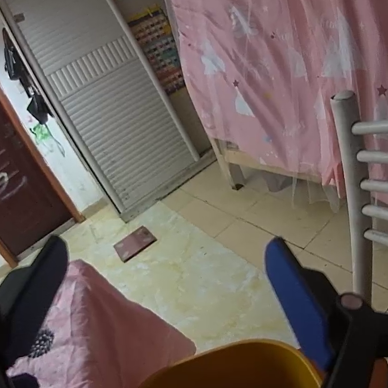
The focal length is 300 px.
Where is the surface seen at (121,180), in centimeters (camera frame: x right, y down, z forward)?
(-53.5, -9.4, 216.0)

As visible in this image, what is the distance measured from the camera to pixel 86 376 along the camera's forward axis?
0.793 ft

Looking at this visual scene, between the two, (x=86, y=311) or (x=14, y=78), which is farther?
(x=14, y=78)

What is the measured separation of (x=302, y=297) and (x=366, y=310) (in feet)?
0.069

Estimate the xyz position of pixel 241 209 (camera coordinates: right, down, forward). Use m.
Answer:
(0.280, 0.095, 1.729)

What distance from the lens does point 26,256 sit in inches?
98.07

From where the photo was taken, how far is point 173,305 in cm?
131.8

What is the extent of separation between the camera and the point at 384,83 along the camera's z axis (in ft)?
2.438

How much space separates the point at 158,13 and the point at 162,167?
1233 millimetres

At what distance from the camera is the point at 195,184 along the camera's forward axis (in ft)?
7.507

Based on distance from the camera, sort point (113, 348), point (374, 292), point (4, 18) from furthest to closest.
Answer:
point (4, 18)
point (374, 292)
point (113, 348)

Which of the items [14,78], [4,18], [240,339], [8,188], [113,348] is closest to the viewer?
[113,348]

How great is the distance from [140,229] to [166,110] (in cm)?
90.6

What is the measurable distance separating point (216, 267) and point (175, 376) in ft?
3.614

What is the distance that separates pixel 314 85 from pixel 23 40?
181.9cm

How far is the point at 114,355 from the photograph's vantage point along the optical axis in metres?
0.322

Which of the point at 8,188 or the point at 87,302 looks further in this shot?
the point at 8,188

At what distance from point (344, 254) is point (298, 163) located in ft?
1.464

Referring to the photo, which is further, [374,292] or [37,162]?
[37,162]

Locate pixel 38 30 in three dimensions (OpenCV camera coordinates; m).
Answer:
(-1.054, -1.109, 1.610)

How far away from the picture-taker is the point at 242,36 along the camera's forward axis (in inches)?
45.99

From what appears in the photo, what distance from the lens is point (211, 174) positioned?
2.275 m

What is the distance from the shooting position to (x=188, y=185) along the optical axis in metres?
2.318
